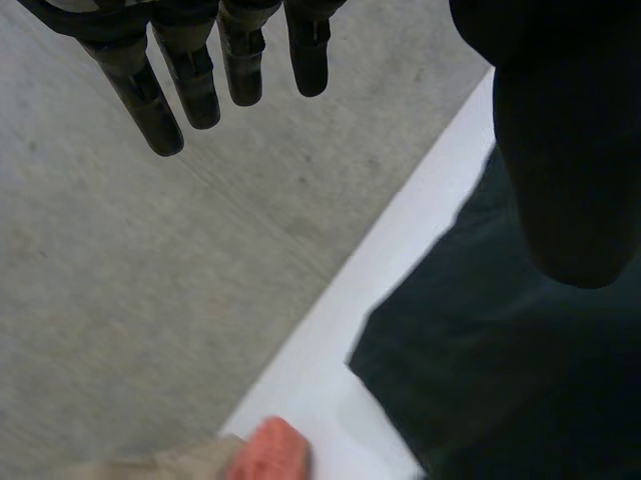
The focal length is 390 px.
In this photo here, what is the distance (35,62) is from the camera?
0.575 meters

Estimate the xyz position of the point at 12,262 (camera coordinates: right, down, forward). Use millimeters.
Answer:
(-442, 27, 558)

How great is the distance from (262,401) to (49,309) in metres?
0.339

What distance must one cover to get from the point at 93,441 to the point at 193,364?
17.6cm

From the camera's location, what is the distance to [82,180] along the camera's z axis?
23.11 inches

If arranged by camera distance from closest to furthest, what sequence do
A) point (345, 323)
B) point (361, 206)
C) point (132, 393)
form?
point (345, 323) < point (132, 393) < point (361, 206)

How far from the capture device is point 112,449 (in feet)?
1.921

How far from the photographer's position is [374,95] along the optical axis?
733 mm

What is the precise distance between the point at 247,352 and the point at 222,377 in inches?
2.17

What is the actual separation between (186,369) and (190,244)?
19.9 cm

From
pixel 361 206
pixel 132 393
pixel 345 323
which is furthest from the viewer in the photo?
pixel 361 206

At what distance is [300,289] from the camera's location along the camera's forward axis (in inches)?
26.72

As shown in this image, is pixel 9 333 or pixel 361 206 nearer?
pixel 9 333

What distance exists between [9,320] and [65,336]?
0.075 meters

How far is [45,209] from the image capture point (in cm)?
57.2

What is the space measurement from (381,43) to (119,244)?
58.6 centimetres

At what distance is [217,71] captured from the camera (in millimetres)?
648

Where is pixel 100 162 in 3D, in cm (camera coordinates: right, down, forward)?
(-33.6, -12.4, 59.5)

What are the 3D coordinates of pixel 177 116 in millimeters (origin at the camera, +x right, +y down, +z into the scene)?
(-231, -204, 629)

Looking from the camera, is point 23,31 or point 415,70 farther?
point 415,70

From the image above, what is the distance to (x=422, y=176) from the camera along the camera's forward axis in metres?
0.681

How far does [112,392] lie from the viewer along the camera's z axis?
1.931 ft
